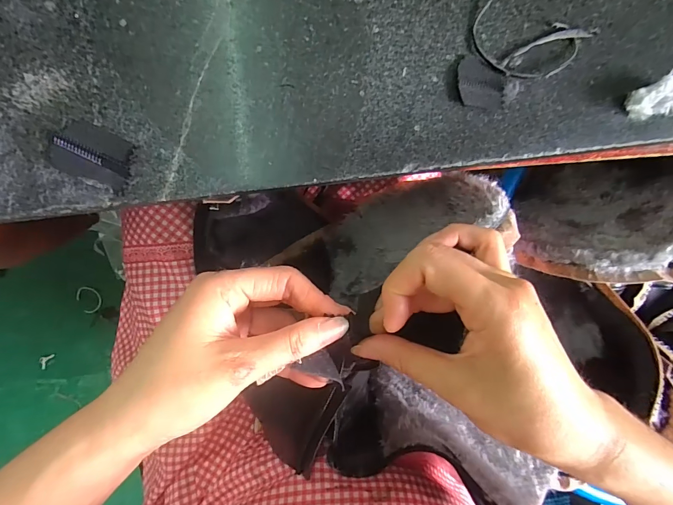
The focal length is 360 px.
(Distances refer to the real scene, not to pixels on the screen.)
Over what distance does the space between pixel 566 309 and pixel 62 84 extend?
493mm

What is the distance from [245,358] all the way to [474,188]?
19.7 cm

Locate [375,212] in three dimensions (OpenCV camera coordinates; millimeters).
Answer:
(34, -35, 316)

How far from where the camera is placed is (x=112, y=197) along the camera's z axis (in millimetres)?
193

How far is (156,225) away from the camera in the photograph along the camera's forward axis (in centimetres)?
29.1

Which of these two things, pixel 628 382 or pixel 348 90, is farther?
pixel 628 382

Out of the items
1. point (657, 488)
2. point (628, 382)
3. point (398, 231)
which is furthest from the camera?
point (628, 382)

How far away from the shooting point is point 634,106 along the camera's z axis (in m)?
0.211

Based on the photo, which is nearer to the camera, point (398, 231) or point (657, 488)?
point (657, 488)

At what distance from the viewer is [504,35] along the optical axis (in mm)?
210

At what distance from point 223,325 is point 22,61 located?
6.53 inches

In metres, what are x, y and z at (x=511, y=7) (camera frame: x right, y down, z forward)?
(0.101, -0.141, 0.209)

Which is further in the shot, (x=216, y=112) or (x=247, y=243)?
(x=247, y=243)

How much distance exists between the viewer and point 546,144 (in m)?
0.219

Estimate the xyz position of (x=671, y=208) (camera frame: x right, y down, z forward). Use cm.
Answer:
(29.9, -3.9, 32.5)

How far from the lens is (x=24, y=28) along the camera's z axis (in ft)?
0.592

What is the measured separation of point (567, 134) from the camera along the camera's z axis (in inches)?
8.69

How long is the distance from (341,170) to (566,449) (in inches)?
6.97

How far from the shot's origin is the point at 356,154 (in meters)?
0.207

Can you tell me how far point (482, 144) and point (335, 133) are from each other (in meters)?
0.087

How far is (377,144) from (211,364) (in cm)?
14.6

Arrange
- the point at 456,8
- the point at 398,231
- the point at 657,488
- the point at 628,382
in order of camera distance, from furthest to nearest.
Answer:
the point at 628,382 → the point at 398,231 → the point at 456,8 → the point at 657,488

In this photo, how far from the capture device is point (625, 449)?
170mm
